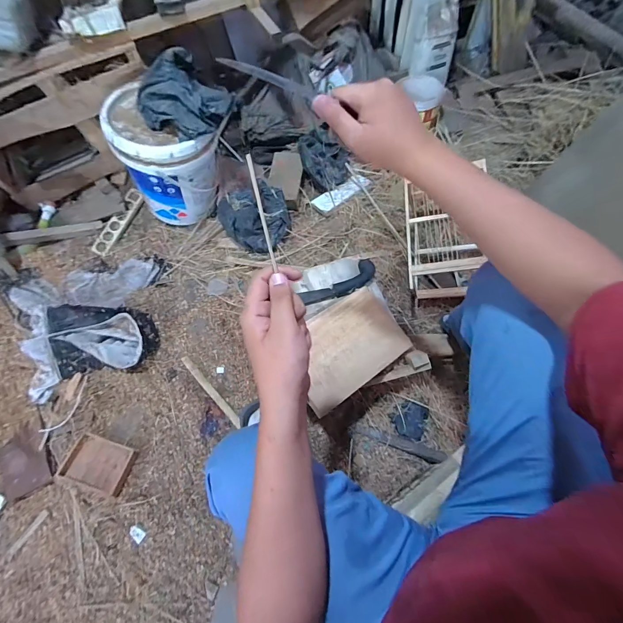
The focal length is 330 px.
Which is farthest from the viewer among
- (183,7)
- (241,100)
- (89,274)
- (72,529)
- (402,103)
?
(241,100)

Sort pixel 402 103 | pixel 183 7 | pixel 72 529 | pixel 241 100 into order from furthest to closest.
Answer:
pixel 241 100, pixel 183 7, pixel 72 529, pixel 402 103

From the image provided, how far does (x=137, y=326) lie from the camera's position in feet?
3.135

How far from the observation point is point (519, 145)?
1159 millimetres

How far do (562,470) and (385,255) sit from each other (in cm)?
80.4

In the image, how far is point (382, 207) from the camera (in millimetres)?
1159

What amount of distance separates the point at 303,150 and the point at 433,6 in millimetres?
704

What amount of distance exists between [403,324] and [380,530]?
67.9cm

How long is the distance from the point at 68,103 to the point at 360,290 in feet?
3.317

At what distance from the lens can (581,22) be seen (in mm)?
1394

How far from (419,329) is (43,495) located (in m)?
1.116

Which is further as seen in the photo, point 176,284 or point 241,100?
point 241,100

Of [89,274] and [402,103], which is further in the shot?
[89,274]

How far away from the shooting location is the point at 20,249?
1099 millimetres

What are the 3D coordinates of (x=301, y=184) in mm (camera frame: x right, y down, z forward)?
(-39, -480, 1240)

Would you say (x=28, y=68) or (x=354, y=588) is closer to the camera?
(x=354, y=588)

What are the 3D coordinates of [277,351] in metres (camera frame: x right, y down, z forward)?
(-0.032, 0.037, 0.308)

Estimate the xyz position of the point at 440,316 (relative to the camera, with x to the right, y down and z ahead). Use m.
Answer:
(0.408, 0.015, 1.039)

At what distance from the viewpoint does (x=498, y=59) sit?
1.303 metres

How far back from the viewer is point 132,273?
106.9 cm

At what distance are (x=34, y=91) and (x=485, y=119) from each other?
1514 mm

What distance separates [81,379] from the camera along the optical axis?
92.2cm

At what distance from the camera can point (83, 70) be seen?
90.9 centimetres
